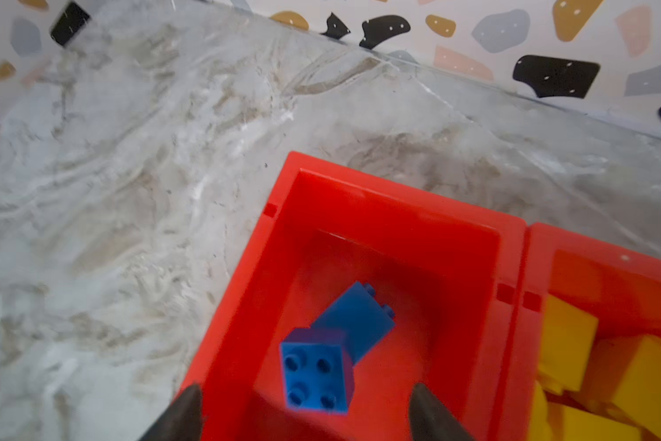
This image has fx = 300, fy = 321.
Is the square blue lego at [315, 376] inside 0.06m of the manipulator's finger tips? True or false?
true

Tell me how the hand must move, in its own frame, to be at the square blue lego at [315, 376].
0.006m to the right, then 0.029m down, then 0.032m forward

